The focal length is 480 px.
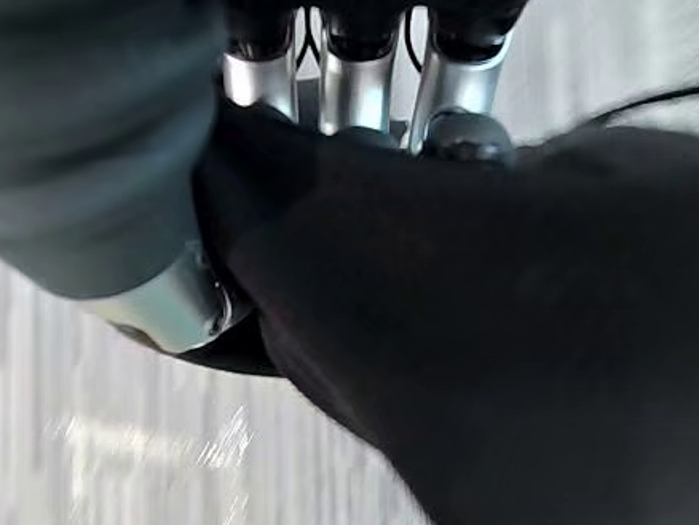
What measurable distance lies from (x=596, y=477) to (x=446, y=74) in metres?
0.086

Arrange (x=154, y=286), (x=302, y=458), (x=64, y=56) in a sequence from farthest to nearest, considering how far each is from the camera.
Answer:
(x=302, y=458) → (x=154, y=286) → (x=64, y=56)

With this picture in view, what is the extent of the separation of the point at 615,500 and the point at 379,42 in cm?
10.8

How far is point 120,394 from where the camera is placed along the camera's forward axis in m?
0.854

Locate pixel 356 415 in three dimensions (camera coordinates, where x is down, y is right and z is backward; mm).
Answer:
(28, 1, -86)

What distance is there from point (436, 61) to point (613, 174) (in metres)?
0.047

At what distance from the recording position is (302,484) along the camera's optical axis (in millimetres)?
753

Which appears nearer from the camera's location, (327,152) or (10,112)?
(10,112)

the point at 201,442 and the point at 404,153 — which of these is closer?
the point at 404,153

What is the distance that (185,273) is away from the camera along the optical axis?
8.2 centimetres

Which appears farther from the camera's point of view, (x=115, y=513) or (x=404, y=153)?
(x=115, y=513)

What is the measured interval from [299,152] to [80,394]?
98.2 centimetres

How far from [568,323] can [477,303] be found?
1.6 centimetres

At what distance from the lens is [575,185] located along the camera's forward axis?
0.085 m

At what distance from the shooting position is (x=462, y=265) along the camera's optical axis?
0.268ft

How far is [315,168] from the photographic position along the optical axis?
3.14 inches

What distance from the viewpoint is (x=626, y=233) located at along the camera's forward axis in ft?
0.282

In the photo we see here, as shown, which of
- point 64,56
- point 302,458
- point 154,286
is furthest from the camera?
point 302,458

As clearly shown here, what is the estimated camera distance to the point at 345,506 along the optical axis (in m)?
0.733

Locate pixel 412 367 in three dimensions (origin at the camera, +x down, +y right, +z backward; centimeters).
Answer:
(1.8, 1.1, -8.2)

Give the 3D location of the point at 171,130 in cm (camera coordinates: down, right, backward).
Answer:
(-1.8, -2.4, -6.4)

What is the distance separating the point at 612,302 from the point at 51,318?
1051mm

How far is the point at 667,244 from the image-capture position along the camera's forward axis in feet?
0.286
